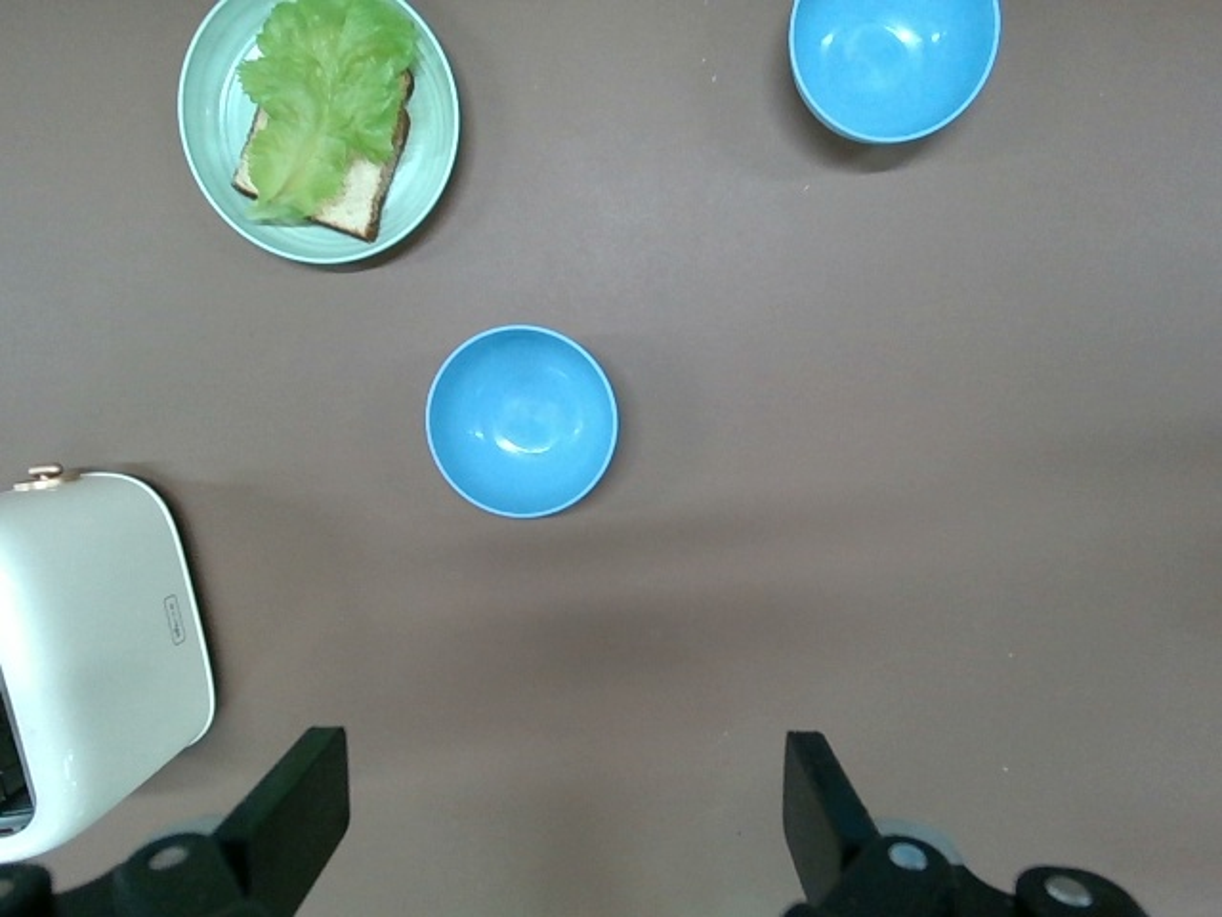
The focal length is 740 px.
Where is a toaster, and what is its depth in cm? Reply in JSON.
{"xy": [107, 692], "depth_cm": 47.8}
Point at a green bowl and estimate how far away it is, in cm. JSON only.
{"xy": [214, 106], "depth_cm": 52.6}
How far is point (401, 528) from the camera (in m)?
0.580
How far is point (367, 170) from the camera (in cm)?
52.5
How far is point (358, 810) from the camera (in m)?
0.622
